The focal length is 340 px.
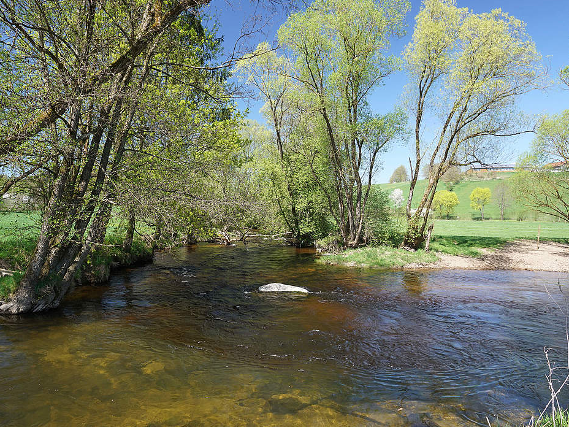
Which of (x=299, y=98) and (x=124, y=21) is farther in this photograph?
(x=299, y=98)

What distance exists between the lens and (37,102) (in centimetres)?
899

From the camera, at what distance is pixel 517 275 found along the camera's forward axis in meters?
20.9

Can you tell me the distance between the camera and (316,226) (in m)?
32.6

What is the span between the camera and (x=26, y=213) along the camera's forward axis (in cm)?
1072

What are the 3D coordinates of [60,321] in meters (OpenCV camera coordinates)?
(-7.01, 3.39, 9.95)

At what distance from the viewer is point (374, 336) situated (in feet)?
32.7

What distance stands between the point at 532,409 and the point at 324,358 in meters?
4.10

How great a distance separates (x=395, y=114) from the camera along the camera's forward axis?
1001 inches

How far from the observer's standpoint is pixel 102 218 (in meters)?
11.4

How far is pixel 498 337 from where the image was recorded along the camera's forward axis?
33.6 ft

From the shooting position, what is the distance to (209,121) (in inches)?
580

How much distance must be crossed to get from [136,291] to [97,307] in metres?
2.60

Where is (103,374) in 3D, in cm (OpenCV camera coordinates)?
(-390, 347, 683)

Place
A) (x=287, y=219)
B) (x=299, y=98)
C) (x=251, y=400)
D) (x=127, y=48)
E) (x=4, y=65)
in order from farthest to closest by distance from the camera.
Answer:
(x=287, y=219) > (x=299, y=98) > (x=127, y=48) > (x=4, y=65) > (x=251, y=400)

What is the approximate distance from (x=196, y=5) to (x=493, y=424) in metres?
12.5

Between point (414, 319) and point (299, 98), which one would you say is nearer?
point (414, 319)

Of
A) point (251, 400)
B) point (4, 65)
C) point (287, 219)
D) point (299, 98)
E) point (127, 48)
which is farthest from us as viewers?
point (287, 219)

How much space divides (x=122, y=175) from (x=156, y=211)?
1799 millimetres

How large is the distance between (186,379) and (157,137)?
8.74 metres

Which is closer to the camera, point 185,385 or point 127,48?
point 185,385

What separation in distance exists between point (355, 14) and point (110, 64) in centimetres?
1849

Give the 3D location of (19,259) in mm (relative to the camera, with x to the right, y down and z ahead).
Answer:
(-10315, 1814, 12481)
